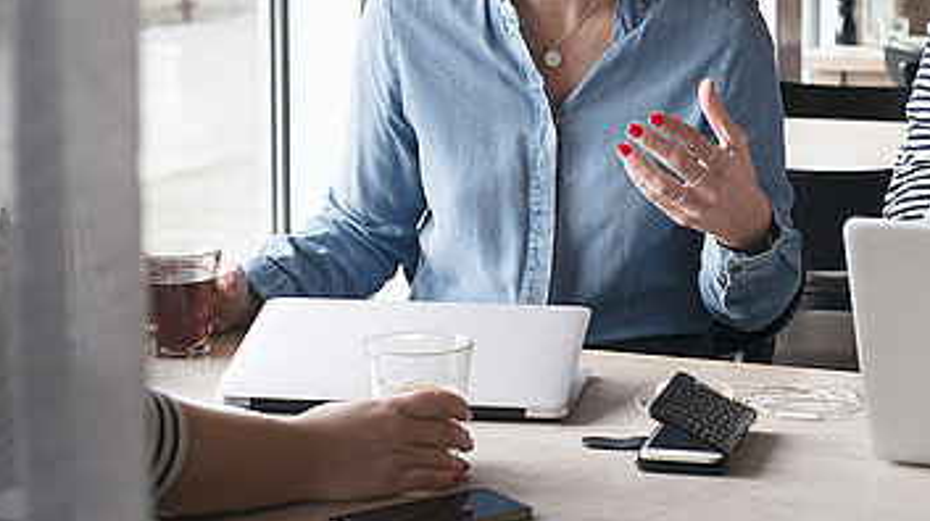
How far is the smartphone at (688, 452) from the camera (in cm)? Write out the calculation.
Edge pixels: (637, 451), (730, 456)
True size parallel to the image plane ≈ 7.4 cm
Apparent size = sqrt((730 - 637)^2 + (456 - 451)^2) = 93 px
Focal length ≈ 1730 px
Distance from the camera = focal length * true size / apparent size = 1730 * 7.4 / 93 = 137.7 cm
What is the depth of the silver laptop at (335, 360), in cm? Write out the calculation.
Edge pixels: (229, 360), (587, 372)
True size parallel to the image plane ≈ 32.9 cm
Apparent size = sqrt((587 - 229)^2 + (372 - 360)^2) = 358 px
Distance from the camera = focal length * true size / apparent size = 1730 * 32.9 / 358 = 159.0 cm
